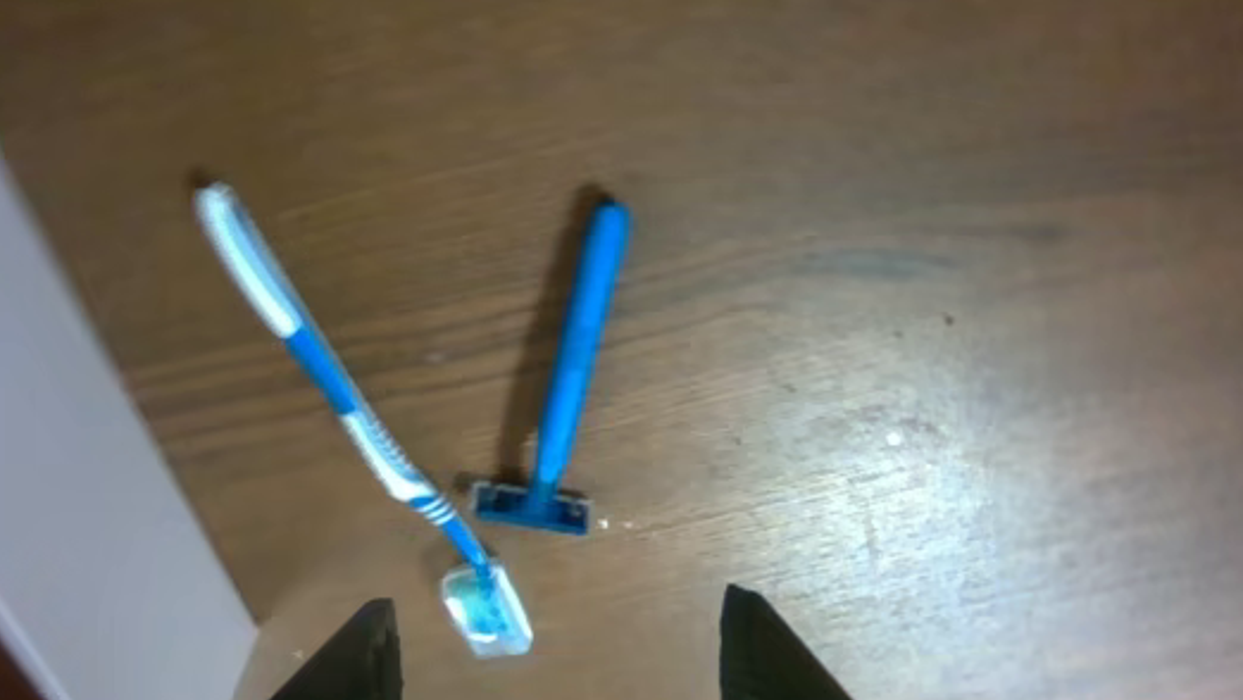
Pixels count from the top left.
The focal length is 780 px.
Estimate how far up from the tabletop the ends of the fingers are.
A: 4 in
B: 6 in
B: 6 in
